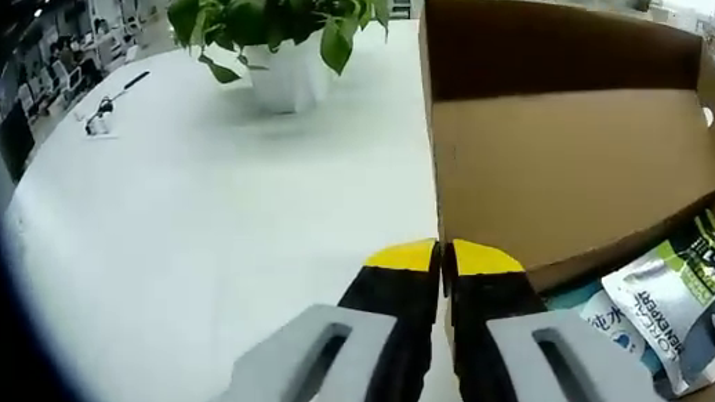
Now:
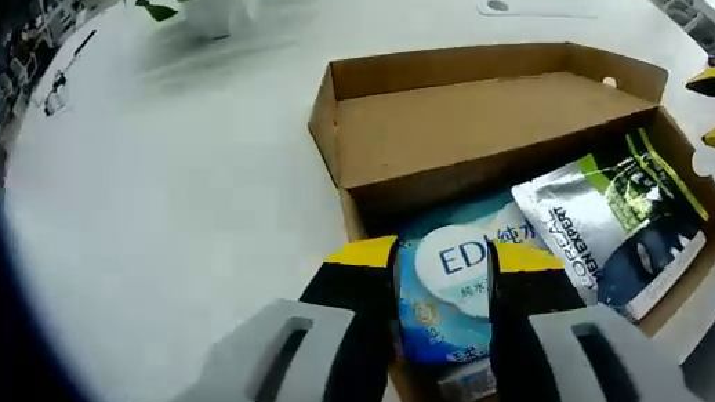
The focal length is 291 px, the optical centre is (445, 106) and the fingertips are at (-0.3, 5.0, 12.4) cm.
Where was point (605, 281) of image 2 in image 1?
[686, 352]
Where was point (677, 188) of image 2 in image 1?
out of view
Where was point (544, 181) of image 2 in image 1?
[629, 270]
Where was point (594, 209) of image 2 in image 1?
[673, 289]
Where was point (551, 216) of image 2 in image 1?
[637, 300]
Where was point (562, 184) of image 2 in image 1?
[645, 270]
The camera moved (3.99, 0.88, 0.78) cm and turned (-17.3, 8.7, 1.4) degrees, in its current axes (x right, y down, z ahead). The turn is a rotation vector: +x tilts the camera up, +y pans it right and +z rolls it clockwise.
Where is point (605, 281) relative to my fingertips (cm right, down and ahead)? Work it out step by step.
Same point in image 1: (686, 352)
Lens distortion: too large to triangulate
Estimated depth ≈ 14.3 cm
Right of the camera ≈ 10.4 cm
Down from the camera ≈ 11.4 cm
From the fingertips = (right, down, depth) − fingertips = (10.4, 11.4, 14.3) − (-0.3, 5.0, 12.4) = (10.7, 6.4, 1.9) cm
Between the fingers? no
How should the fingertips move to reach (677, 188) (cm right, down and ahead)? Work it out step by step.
Same point in image 1: out of view, so can't triangulate
Estimated depth ≈ 19.2 cm
Right of the camera ≈ 20.7 cm
Down from the camera ≈ 7.4 cm
From the fingertips = (right, down, depth) − fingertips = (20.7, 7.4, 19.2) − (-0.3, 5.0, 12.4) = (21.0, 2.4, 6.8) cm
Between the fingers? no
